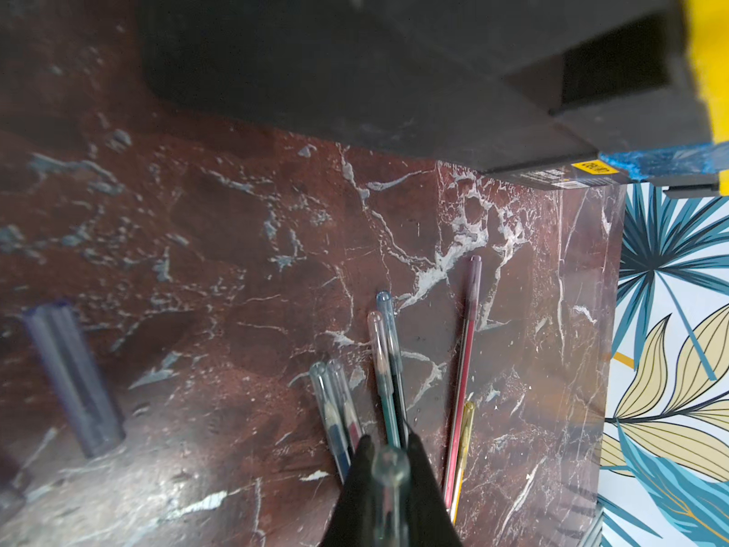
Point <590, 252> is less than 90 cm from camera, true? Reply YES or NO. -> YES.
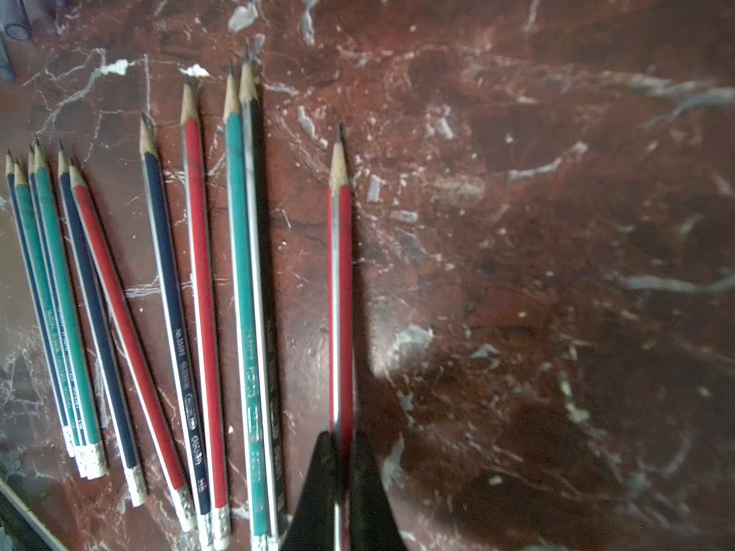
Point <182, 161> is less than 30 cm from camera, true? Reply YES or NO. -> YES.
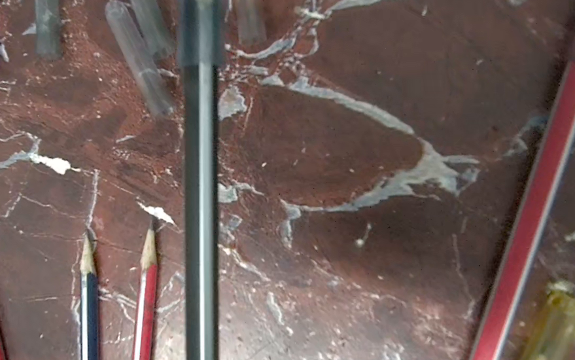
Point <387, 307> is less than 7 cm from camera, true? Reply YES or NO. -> NO.
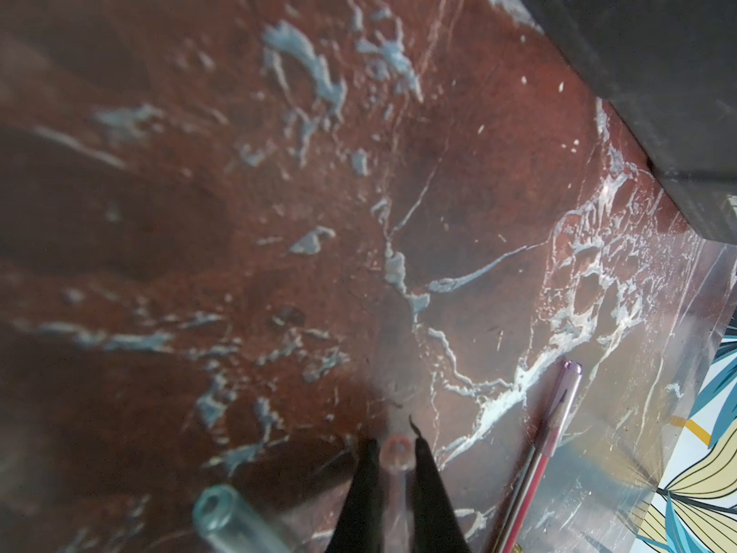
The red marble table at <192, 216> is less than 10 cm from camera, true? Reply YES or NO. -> YES.
